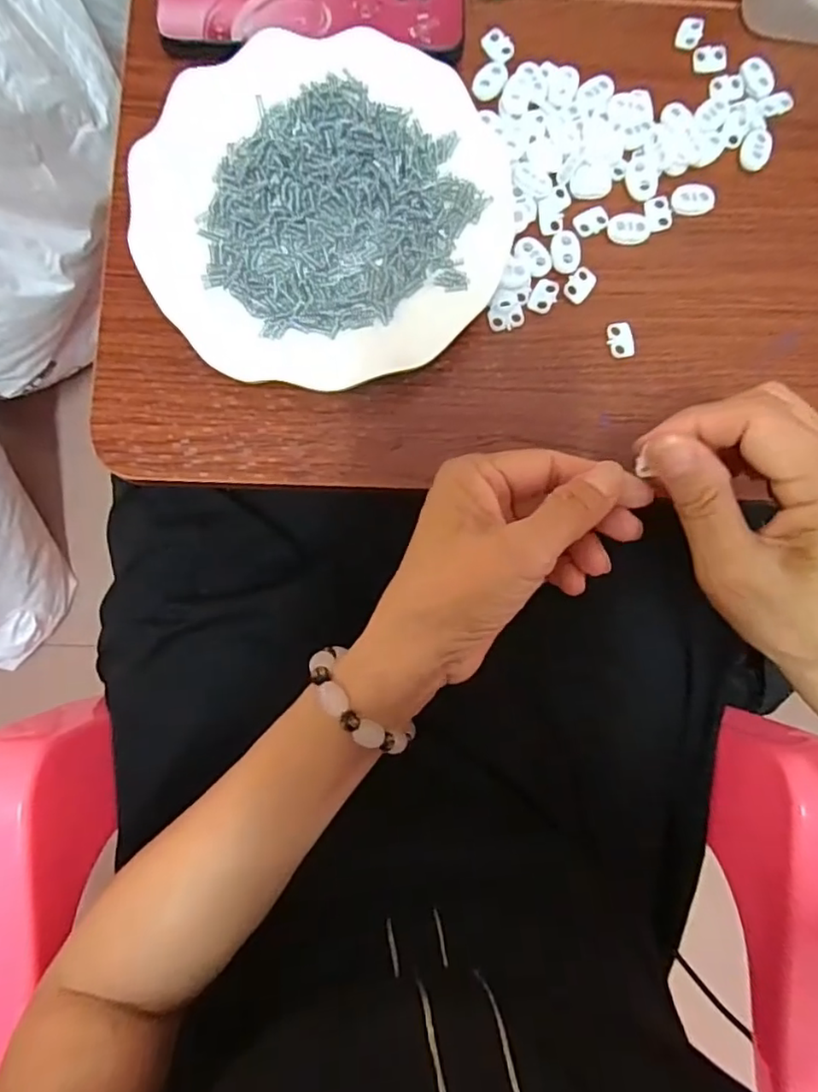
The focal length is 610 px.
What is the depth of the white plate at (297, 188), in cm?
31.3
